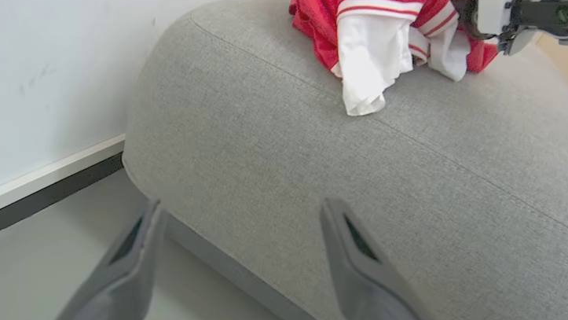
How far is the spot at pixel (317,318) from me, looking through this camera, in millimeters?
I'd estimate 417 mm.
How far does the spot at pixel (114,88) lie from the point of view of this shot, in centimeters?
Depth: 54.4 cm.
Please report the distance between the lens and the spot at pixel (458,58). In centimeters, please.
Estimated at 41.2 cm.
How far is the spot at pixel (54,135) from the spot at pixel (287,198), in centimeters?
Roughly 33.5 cm in a straight line.
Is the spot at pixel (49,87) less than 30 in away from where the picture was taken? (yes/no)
Yes
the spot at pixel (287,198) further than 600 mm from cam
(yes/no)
No
